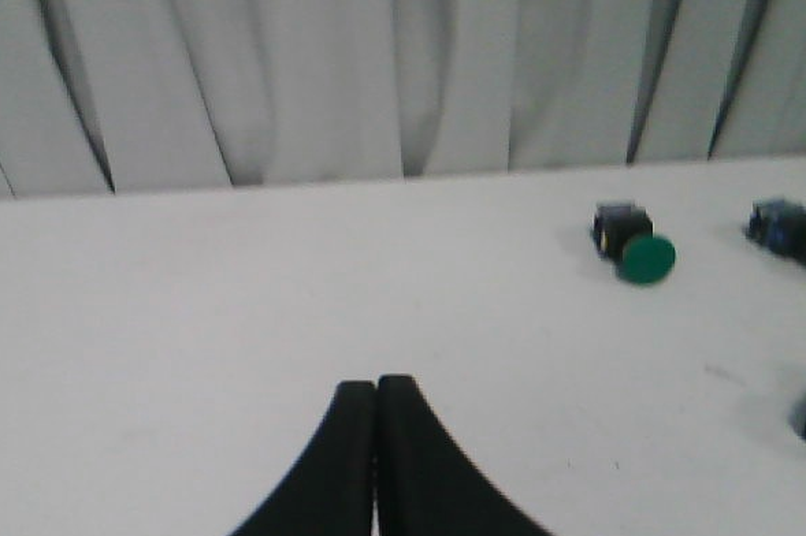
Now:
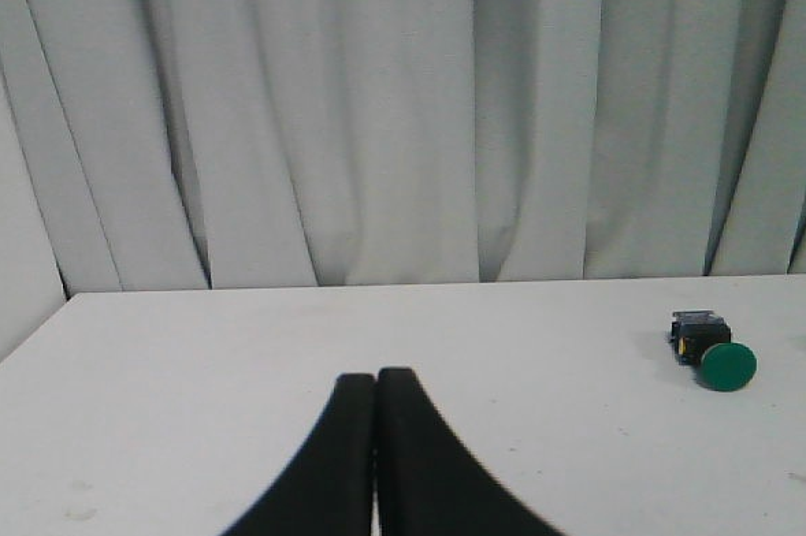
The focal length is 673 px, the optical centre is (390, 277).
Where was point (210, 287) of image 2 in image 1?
[111, 190]
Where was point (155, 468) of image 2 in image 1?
[60, 395]
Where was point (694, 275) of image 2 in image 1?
[618, 162]
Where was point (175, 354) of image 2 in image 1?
[76, 269]
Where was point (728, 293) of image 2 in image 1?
[651, 182]
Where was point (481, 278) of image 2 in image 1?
[404, 171]
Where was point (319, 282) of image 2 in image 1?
[233, 180]
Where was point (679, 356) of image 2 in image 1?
[601, 251]
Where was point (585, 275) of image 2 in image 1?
[510, 165]
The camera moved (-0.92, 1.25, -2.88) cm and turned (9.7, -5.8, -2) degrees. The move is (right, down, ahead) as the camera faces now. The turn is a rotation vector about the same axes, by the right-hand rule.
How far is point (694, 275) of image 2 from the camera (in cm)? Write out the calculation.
Same point in image 1: (618, 162)
Lens distortion: small
With the camera's turn undone = (618, 162) rotated by (-9.7, 5.8, 2) degrees = (695, 284)
Shift in y = 284 - 275 = 9 px, too small to triangulate
Depth ~ 68.5 cm
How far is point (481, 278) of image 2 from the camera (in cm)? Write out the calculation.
Same point in image 1: (404, 171)
Lens distortion: small
With the camera's turn undone = (404, 171) rotated by (-9.7, 5.8, 2) degrees = (474, 287)
Shift in y = 287 - 278 = 9 px, too small to triangulate
Depth ~ 70.3 cm
